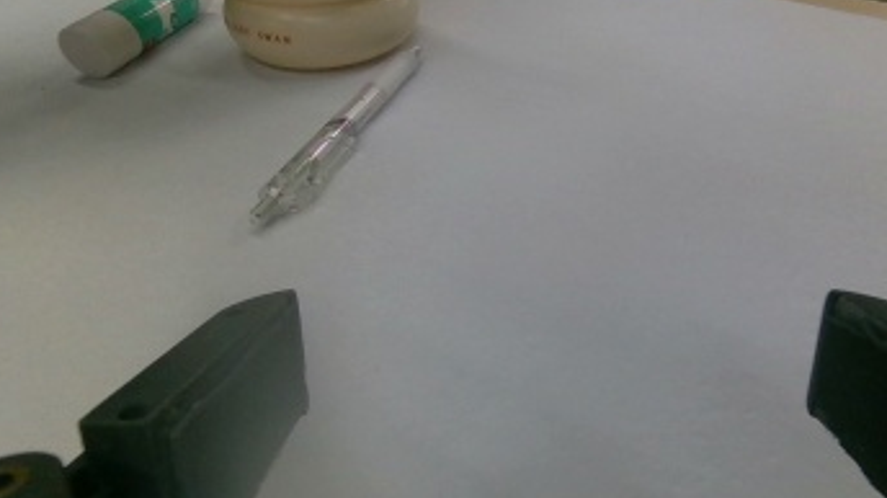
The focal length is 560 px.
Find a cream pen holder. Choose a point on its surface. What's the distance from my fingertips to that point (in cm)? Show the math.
Where the fingertips would meet: at (548, 308), depth ≈ 11.2 cm
Cream pen holder: at (313, 16), depth ≈ 26.4 cm
Forward = object depth - fingertip depth = 26.4 - 11.2 = 15.2 cm
Right of the fingertips ≈ -9.9 cm
Down from the fingertips ≈ -12.9 cm
Distance = √(forward² + right² + down²) = √(15.2² + (-9.9)² + (-12.9)²) = 22.3 cm
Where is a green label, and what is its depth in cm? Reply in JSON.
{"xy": [161, 9], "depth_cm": 31.0}
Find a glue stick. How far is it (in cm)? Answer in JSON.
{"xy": [104, 39], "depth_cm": 27.8}
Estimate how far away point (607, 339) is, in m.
0.162
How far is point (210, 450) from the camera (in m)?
0.063
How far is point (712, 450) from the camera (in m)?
0.137
